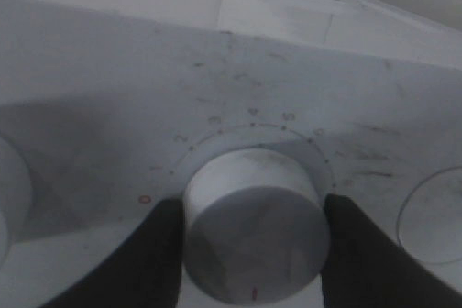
Compare the depth of the round button and the numbered dial; which is closer to the camera?

Pretty sure it's the numbered dial.

is the numbered dial over 23 mm wide
Yes or no?

Yes.

Tell me the distance between the numbered dial seen at column 255, row 185 and the round button seen at column 457, row 216. (Unit: mm)

Roughly 74 mm.

